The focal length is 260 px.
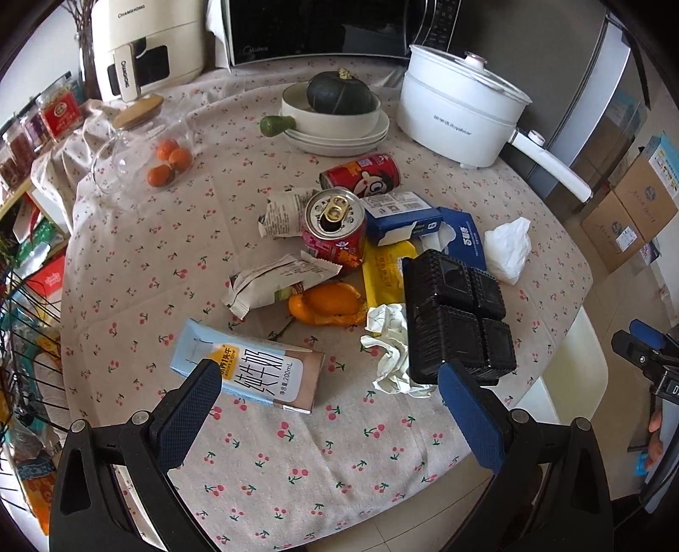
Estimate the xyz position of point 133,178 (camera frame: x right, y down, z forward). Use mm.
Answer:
(-332, -181, 315)

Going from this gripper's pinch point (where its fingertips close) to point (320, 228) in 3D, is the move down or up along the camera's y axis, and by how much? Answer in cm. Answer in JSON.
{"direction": "up", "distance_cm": 8.1}

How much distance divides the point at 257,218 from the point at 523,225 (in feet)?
1.018

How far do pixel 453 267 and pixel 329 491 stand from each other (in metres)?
0.218

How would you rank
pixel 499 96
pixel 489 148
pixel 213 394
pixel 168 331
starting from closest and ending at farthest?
pixel 213 394 → pixel 168 331 → pixel 499 96 → pixel 489 148

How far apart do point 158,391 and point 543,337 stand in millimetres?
427

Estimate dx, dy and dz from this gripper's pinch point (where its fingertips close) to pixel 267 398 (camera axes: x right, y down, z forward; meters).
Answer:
(-0.046, 0.046, 0.040)

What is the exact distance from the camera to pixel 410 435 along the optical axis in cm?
19.5

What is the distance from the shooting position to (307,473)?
17.5cm

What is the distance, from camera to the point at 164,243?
0.264m

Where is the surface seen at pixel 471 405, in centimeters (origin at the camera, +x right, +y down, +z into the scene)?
(5.0, 4.3, 7.7)

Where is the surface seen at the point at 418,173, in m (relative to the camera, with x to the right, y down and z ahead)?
(0.132, -0.172, 0.354)

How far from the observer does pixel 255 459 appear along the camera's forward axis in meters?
0.177

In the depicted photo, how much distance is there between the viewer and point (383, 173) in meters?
0.273

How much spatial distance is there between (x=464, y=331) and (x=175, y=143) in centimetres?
46.9

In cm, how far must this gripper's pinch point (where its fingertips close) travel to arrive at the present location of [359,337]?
11.0

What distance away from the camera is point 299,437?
0.190 metres

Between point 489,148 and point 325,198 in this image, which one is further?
point 489,148

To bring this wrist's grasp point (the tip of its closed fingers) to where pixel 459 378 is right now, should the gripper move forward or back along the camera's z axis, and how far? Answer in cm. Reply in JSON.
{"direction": "back", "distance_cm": 4.0}

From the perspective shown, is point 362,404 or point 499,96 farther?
point 499,96

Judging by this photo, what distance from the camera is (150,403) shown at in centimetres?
18.4

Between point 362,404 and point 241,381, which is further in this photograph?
point 362,404

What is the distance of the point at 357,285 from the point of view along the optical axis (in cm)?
26.3

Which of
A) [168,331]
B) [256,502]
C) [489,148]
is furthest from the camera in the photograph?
[489,148]

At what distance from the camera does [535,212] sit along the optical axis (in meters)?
0.360

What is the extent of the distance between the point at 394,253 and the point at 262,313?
0.482 ft

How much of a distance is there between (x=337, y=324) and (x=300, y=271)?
59 mm
